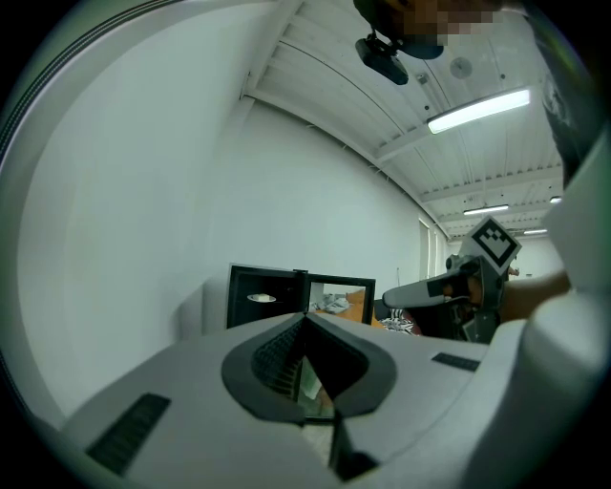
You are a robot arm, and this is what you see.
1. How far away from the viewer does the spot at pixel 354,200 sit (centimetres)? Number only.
180
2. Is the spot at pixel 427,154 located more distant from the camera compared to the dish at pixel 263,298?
Yes
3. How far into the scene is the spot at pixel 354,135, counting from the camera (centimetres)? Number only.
170
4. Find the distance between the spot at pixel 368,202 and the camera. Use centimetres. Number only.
193
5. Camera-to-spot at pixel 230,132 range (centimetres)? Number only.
109
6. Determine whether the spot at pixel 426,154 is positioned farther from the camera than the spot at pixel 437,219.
No
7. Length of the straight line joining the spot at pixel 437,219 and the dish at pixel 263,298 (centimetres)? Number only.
492
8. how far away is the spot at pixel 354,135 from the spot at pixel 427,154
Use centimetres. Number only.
123
